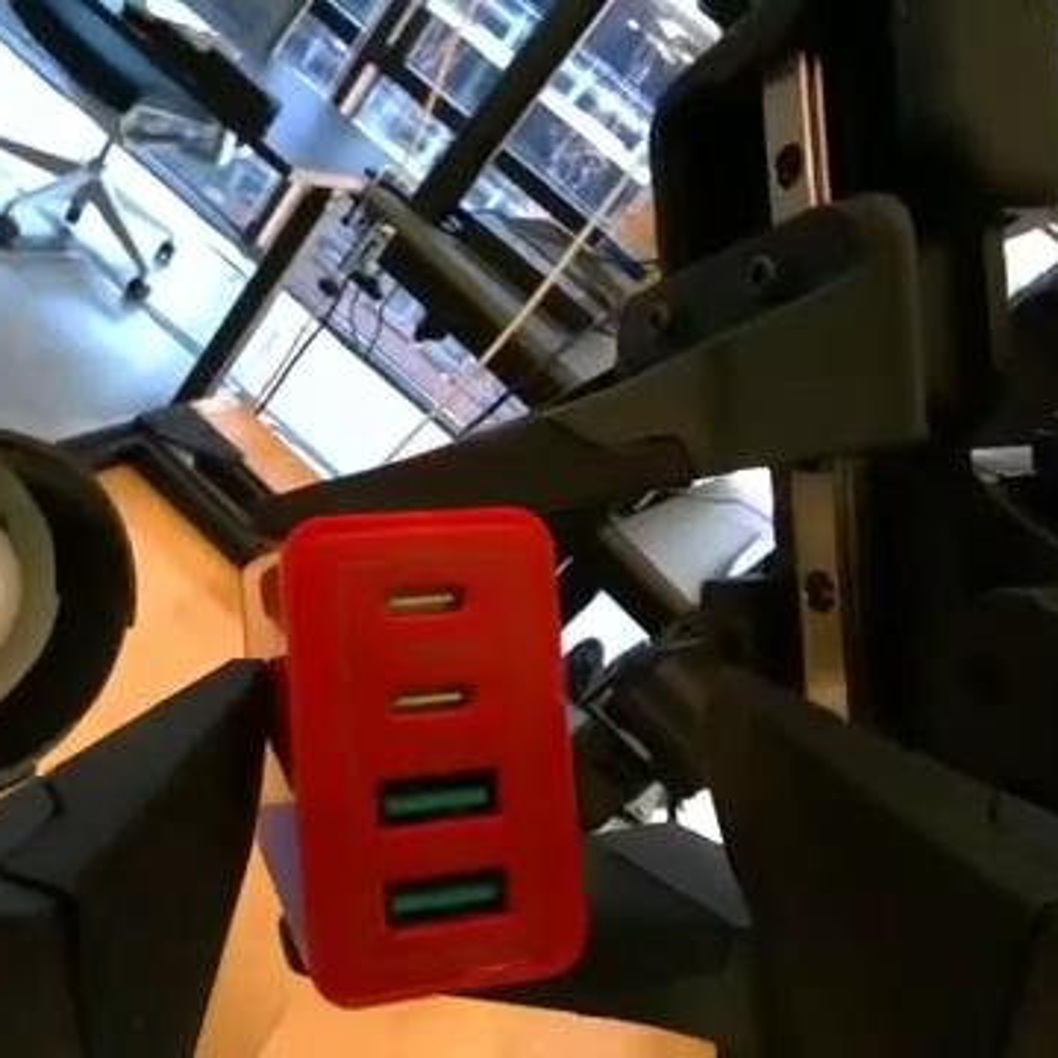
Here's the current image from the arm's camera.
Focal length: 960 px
At its longest, the red block at column 433, row 747 measures roughly five centimetres.
From the viewpoint of this photo, the red block at column 433, row 747 is nine centimetres away.
The real width of the red block at column 433, row 747 is roughly three centimetres.
